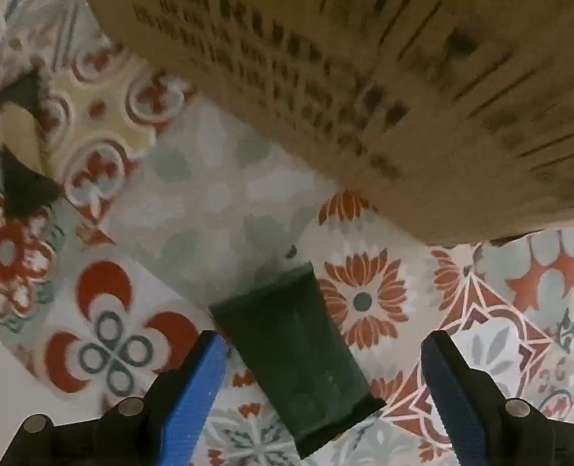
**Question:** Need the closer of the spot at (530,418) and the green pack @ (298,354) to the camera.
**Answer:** spot at (530,418)

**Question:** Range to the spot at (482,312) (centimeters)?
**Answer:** 18.3

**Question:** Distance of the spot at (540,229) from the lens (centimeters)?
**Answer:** 9.2

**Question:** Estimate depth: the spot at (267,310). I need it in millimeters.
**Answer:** 164

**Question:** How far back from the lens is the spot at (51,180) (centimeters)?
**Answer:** 16.8

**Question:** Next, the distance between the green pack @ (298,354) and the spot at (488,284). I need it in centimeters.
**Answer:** 11.8

